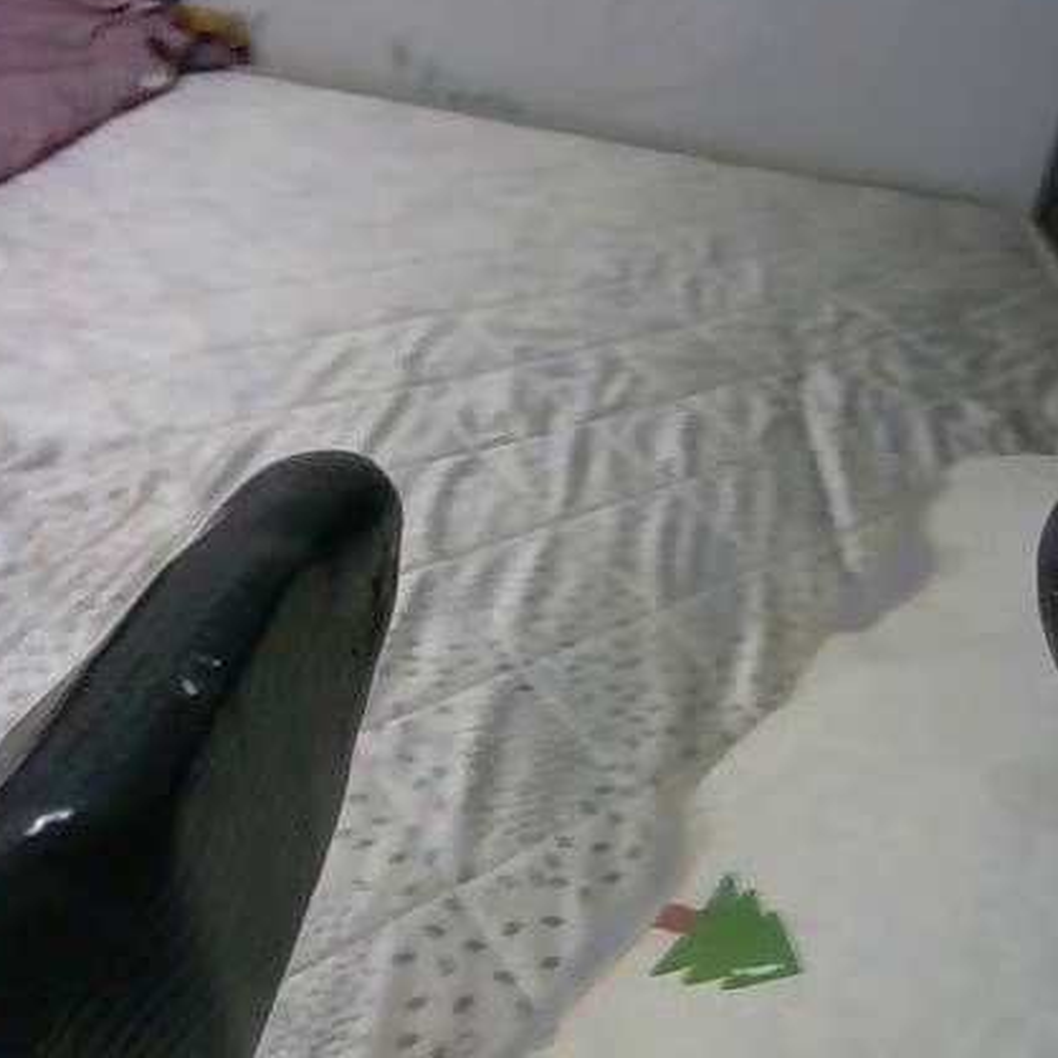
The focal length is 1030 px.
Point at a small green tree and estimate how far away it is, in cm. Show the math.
Position in the image: (737, 945)
Edges: (668, 950), (778, 920)
Size in pixels = sqrt((778 - 668)**2 + (950 - 920)**2) = 114 px
Physical size ~ 3.7 cm
Distance = focal length * physical size / size in pixels = 1030 * 3.7 / 114 = 33.4 cm
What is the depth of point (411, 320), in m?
0.849
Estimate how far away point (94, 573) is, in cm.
56.6
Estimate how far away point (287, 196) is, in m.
1.007
